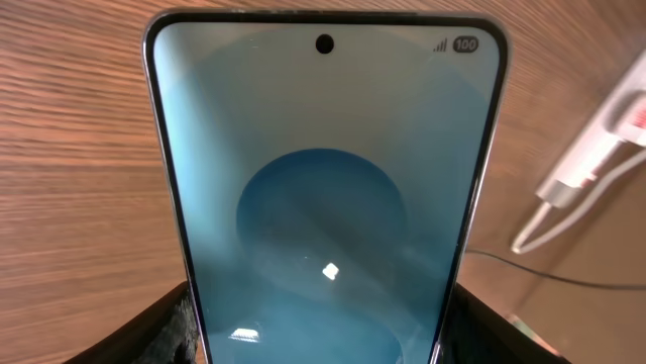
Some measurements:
**Question:** Robot, is the phone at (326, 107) under 3.9 cm from your finger tips?
**Answer:** no

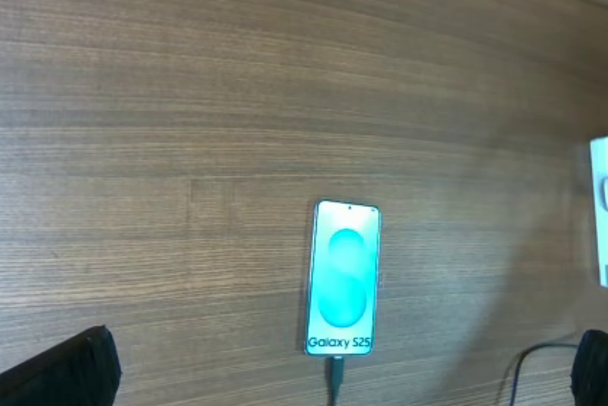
**Question:** Robot, is the phone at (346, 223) under 80 cm from your finger tips?
**Answer:** yes

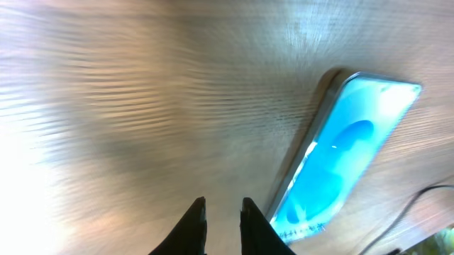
**Question:** Robot, is the phone under 6 cm from your finger tips?
**Answer:** no

